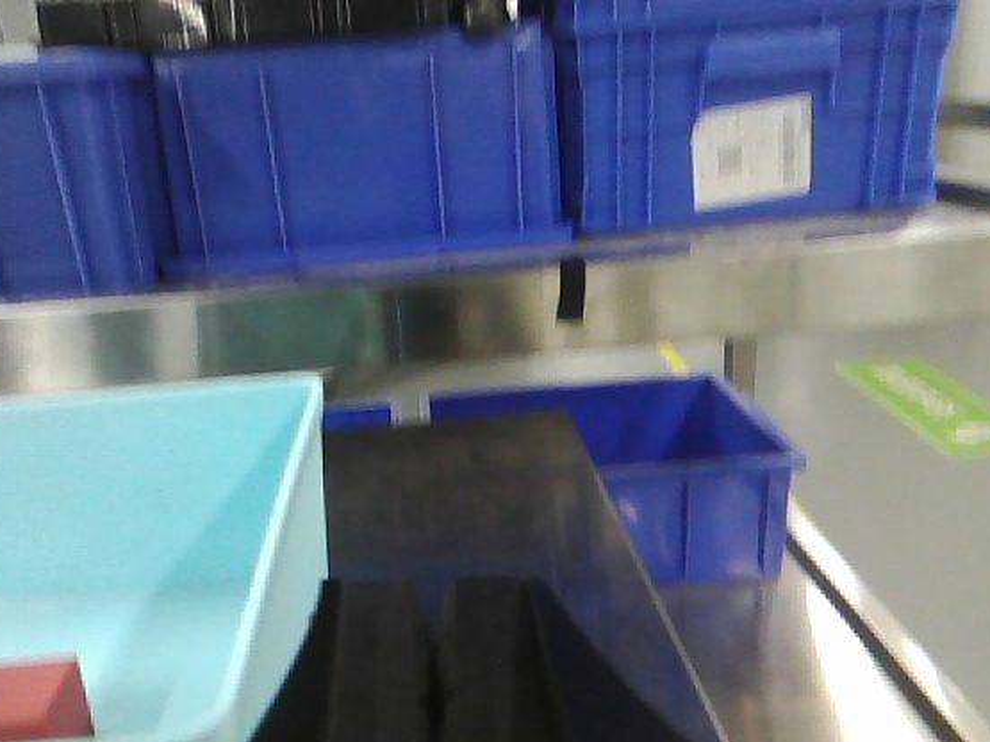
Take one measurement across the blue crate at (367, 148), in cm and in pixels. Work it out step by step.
Real span ≈ 32.2 cm
Opposite edges: (168, 166), (556, 133)
Apparent span = sqrt((556 - 168)^2 + (166 - 133)^2) = 389 px
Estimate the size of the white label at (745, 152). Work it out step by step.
Real span ≈ 9.9 cm
Opposite edges: (693, 161), (811, 143)
Apparent span = sqrt((811 - 693)^2 + (161 - 143)^2) = 119 px
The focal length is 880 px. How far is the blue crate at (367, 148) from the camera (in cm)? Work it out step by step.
Depth = focal length * real span / apparent span = 880 * 32.2 / 389 = 72.8 cm
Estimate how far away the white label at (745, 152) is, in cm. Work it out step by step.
Depth = focal length * real span / apparent span = 880 * 9.9 / 119 = 73.2 cm
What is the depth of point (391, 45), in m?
0.71
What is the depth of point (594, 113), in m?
0.73
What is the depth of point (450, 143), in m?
0.73
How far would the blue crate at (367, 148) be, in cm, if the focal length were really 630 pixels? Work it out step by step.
Depth = focal length * real span / apparent span = 630 * 32.2 / 389 = 52.1 cm
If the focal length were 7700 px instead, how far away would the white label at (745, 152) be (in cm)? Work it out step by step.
Depth = focal length * real span / apparent span = 7700 * 9.9 / 119 = 640.6 cm
